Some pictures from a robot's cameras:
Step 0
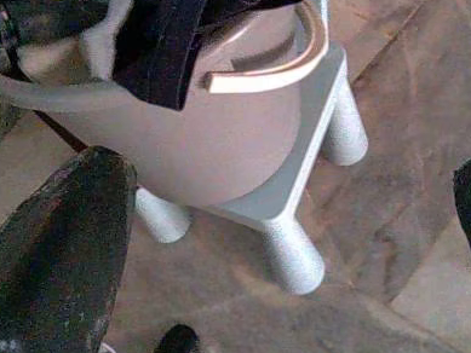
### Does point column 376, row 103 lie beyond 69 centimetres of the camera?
Yep

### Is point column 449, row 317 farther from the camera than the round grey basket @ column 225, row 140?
Yep

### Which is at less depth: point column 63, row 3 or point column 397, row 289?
Point column 63, row 3

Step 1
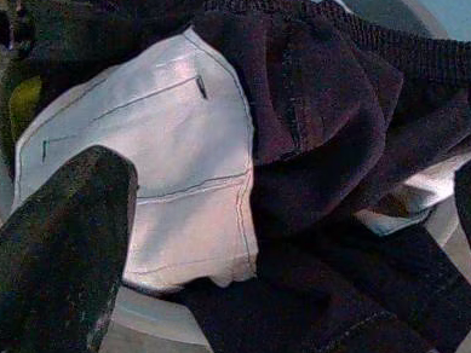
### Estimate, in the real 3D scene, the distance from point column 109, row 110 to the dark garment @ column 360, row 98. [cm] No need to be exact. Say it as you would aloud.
Twelve centimetres

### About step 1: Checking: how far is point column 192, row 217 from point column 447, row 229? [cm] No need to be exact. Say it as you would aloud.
Fourteen centimetres

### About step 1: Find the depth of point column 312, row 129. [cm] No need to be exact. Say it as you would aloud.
Twenty-one centimetres

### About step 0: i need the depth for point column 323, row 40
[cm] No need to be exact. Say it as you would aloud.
Forty-one centimetres

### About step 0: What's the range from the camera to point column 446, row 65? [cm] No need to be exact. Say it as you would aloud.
Ninety-six centimetres

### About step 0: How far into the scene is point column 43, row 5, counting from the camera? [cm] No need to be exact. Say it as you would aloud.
Thirty-three centimetres

